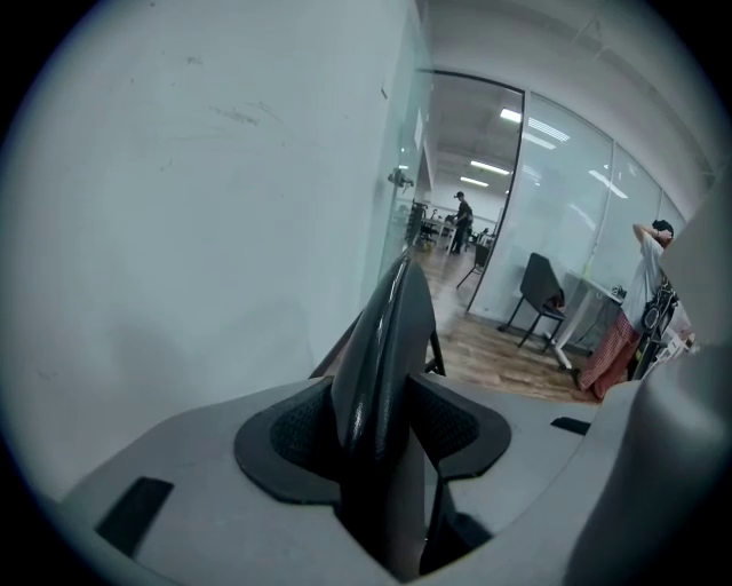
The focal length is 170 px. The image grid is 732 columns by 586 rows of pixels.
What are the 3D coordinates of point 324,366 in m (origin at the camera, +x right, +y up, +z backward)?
(-0.252, -0.408, -0.893)

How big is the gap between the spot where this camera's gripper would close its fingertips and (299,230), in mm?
456

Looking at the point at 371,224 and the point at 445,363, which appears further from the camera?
the point at 445,363

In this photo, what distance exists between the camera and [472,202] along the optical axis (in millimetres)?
4383

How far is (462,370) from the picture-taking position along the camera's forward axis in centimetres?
103.4

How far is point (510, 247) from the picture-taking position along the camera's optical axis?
1348 millimetres

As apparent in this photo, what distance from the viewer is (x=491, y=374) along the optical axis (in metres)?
1.005

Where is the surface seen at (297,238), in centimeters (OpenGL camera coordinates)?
(-20.3, 15.3, -45.5)

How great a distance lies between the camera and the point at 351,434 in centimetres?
7.7

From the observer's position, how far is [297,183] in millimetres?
378

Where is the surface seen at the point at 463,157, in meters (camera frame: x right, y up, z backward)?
(2.711, 3.929, -3.888)

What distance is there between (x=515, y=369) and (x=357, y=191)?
1.623 m

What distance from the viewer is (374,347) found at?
0.322 feet

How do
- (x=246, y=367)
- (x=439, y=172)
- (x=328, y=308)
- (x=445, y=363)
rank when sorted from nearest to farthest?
(x=246, y=367) → (x=328, y=308) → (x=445, y=363) → (x=439, y=172)

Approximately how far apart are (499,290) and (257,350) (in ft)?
6.497

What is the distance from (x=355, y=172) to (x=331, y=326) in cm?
71.5

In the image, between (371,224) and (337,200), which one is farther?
(371,224)

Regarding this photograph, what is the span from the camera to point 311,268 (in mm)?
560

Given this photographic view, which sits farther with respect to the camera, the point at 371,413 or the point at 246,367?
the point at 246,367

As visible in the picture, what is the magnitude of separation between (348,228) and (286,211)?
367 mm

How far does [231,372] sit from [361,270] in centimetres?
84.0

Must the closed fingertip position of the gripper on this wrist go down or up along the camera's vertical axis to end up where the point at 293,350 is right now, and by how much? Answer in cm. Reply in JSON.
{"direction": "down", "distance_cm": 16.0}

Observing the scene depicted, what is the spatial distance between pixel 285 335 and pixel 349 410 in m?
0.516

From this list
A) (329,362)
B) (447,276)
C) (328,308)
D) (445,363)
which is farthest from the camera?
(447,276)

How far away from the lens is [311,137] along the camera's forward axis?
0.347 metres

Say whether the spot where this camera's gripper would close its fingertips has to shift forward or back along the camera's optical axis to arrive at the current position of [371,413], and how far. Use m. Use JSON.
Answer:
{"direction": "back", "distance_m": 0.028}

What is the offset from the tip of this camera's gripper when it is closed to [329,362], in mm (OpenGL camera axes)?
(-240, -349, -838)
